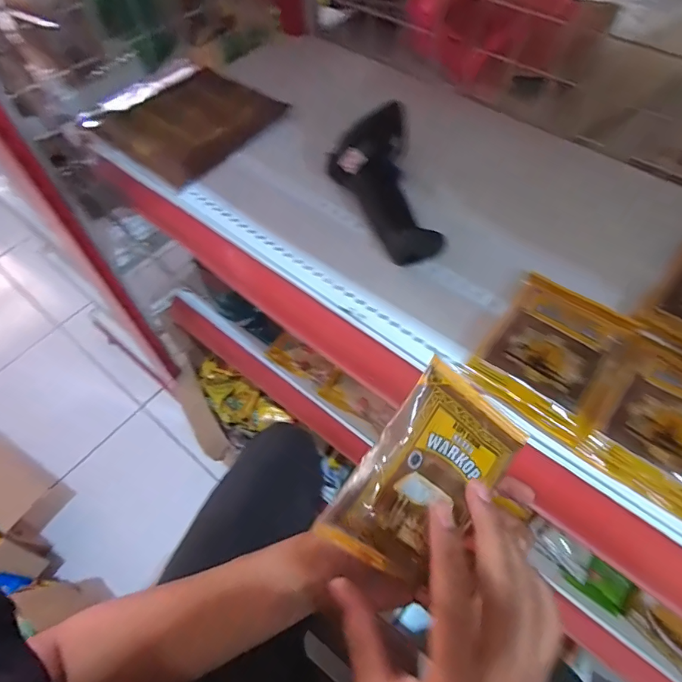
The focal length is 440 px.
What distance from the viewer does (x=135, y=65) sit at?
56.7 centimetres

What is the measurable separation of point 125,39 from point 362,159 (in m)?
0.35

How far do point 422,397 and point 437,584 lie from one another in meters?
0.10

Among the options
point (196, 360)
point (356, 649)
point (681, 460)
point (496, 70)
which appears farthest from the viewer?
point (196, 360)

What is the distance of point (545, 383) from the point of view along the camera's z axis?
0.33 m

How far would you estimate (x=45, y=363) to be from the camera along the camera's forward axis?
131.9 centimetres

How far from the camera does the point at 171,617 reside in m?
0.31

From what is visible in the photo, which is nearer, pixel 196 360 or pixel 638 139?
pixel 638 139

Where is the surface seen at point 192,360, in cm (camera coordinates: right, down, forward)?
(-30.8, 4.1, 91.2)

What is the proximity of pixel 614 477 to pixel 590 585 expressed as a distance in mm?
288

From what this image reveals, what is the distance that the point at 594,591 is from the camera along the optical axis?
1.662 ft

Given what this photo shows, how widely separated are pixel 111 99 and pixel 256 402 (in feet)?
1.68

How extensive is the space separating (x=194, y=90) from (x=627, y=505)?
2.063 ft

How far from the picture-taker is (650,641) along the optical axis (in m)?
0.47

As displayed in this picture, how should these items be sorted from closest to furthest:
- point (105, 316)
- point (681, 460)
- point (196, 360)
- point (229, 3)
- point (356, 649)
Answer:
point (356, 649) < point (681, 460) < point (229, 3) < point (196, 360) < point (105, 316)

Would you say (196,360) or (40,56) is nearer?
(40,56)

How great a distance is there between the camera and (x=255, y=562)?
0.31 meters

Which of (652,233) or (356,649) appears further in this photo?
(652,233)

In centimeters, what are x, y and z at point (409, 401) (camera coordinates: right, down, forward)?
(4.0, 3.6, 26.0)

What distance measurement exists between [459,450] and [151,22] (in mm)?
603

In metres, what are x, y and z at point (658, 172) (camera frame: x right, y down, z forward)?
(0.345, -0.183, 0.486)

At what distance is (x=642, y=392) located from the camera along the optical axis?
12.85 inches

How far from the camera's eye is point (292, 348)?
680mm
